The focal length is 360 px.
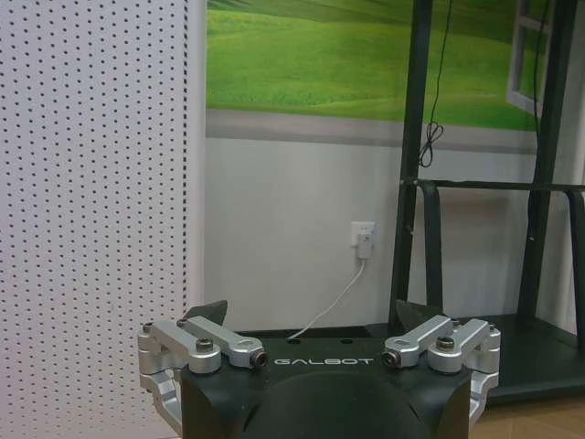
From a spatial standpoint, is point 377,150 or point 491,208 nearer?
point 377,150

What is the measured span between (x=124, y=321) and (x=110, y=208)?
19.5 cm

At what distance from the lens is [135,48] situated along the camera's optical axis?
1.841ft

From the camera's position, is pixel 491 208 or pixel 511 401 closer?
pixel 511 401

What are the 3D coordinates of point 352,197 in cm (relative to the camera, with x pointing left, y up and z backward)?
(-20.0, 9.6, -122.5)

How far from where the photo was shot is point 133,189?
0.59 meters

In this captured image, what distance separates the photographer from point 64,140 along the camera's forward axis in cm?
55.8

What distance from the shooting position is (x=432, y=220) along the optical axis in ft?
3.25

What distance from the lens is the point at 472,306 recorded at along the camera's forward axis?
1384mm

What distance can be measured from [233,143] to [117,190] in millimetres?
583

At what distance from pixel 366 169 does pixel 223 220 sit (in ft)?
1.65

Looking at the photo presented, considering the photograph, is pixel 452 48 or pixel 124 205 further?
pixel 452 48

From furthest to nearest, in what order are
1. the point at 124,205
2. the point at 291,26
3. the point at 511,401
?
the point at 291,26
the point at 511,401
the point at 124,205

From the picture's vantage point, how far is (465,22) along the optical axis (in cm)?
121.5

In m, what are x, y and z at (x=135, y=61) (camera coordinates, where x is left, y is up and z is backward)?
(0.248, 0.258, -0.564)

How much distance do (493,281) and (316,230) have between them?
2.427ft

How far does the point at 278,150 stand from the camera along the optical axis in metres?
1.15

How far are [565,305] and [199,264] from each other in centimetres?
131.8

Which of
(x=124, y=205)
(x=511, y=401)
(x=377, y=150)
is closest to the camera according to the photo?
(x=124, y=205)

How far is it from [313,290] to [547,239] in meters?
0.90

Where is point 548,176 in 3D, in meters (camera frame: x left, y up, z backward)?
(-0.874, 0.170, -1.224)

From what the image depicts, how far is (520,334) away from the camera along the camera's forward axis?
1.21 m

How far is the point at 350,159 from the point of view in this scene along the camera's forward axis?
3.952 feet
